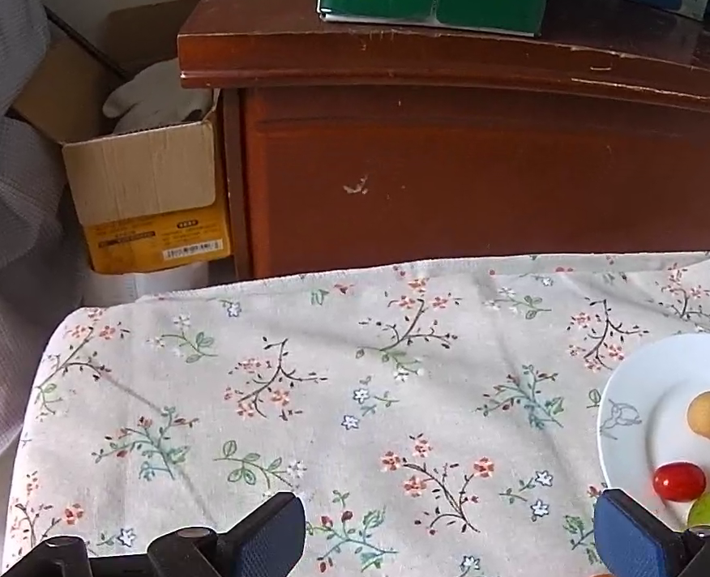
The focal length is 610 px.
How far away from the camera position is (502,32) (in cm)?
29.0

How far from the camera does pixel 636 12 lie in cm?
44.3

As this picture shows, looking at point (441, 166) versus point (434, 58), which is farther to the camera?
point (441, 166)

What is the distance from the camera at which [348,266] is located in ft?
1.27

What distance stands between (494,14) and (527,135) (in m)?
0.08

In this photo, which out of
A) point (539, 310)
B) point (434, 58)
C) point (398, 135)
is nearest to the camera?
point (434, 58)

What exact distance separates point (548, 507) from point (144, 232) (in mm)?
395

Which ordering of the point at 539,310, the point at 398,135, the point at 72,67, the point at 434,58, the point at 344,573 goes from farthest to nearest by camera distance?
the point at 72,67, the point at 539,310, the point at 398,135, the point at 434,58, the point at 344,573

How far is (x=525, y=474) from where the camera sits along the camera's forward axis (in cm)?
27.9

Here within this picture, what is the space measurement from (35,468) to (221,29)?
0.24m

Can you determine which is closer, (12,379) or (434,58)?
(434,58)

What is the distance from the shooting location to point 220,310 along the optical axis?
36.2 centimetres

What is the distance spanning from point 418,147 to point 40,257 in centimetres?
33.8

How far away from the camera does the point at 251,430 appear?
0.30 m

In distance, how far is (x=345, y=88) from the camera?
1.026ft

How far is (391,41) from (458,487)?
221 millimetres

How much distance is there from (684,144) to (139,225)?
1.405 feet

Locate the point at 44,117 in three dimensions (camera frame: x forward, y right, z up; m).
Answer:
(0.443, -0.262, 0.145)

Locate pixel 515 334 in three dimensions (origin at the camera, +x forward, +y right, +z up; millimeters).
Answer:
(354, 96, -27)

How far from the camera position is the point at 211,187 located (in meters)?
0.47

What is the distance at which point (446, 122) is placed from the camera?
33.1cm

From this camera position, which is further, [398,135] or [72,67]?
[72,67]

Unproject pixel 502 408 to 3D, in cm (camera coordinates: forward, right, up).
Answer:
(31.1, 7.8, -6.4)
